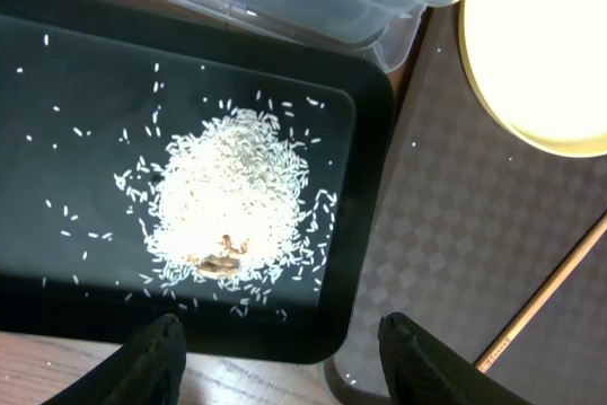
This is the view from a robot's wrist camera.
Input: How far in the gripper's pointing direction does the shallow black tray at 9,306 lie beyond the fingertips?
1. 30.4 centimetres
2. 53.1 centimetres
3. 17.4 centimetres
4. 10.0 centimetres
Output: 4.
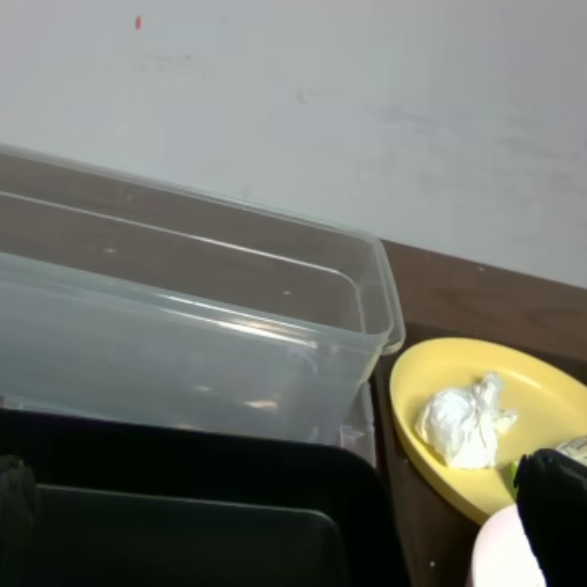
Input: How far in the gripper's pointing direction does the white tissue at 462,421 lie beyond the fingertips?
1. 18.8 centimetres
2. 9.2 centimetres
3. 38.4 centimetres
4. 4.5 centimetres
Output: 1.
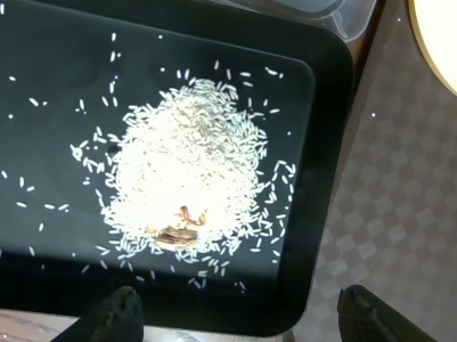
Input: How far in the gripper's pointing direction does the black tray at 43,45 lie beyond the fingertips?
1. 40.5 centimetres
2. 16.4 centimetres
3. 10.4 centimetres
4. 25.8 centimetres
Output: 2.
